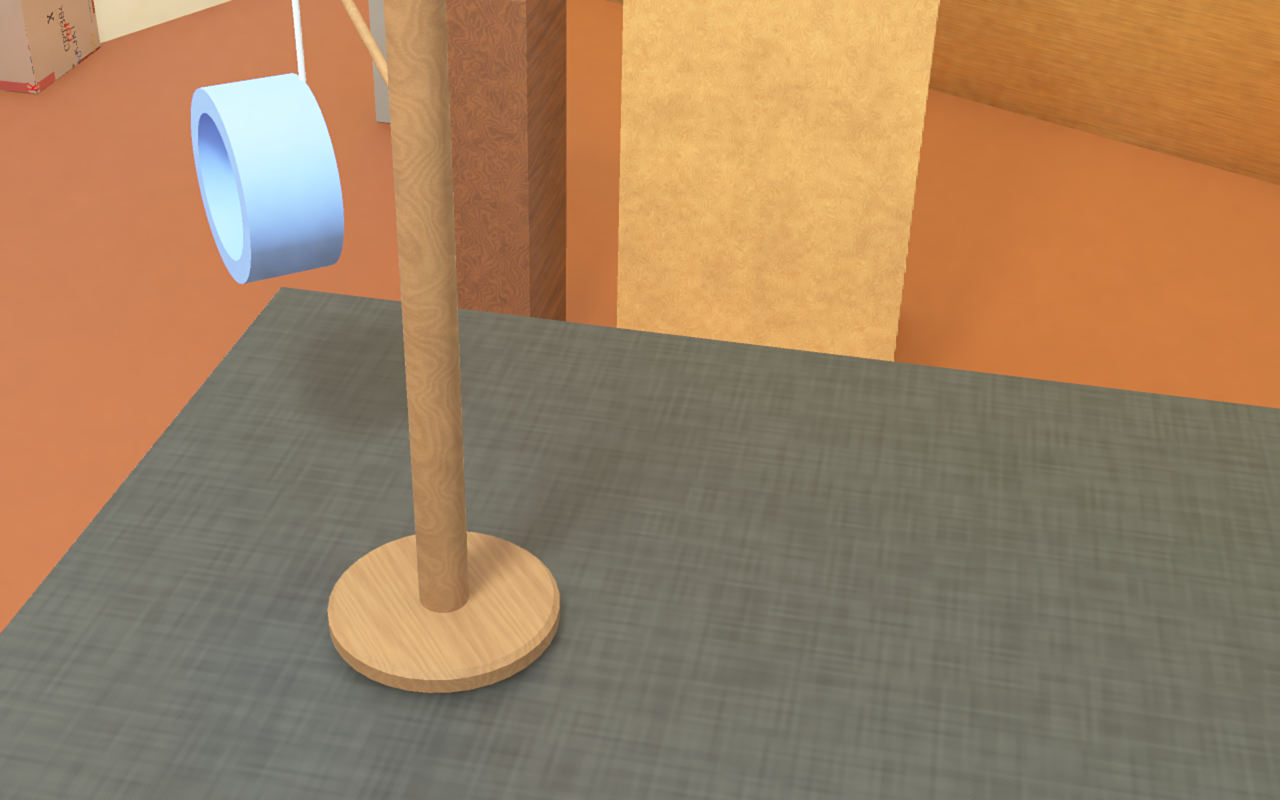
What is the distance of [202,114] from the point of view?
83.2 centimetres

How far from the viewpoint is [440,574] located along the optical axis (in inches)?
31.30

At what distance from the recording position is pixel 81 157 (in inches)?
113.33

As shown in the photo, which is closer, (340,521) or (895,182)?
(340,521)

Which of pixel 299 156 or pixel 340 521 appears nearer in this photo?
pixel 299 156

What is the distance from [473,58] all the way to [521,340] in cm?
88.4

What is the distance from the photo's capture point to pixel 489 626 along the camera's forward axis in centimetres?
80.0

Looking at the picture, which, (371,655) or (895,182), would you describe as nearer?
(371,655)

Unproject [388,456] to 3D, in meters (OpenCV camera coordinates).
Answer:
(-0.145, 0.033, 0.946)

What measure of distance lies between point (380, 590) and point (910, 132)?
3.848ft

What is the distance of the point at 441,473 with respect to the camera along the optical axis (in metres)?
0.763

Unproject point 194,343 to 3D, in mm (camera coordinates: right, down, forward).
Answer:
(-641, -81, 2352)

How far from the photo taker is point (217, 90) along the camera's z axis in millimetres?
812

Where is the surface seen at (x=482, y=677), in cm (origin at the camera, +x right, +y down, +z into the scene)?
(-7.5, 13.2, 77.7)

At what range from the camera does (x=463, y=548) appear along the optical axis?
796mm

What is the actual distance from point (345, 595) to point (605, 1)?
2.995 meters

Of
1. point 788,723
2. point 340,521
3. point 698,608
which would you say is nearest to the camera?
point 788,723

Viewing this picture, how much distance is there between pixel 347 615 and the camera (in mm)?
805

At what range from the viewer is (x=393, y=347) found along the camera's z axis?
3.442 ft

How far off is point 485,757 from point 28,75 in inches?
106.21

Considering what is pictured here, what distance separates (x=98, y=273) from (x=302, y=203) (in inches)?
72.65

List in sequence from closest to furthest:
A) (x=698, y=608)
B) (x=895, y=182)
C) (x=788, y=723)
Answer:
(x=788, y=723)
(x=698, y=608)
(x=895, y=182)

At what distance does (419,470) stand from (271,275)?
0.481ft
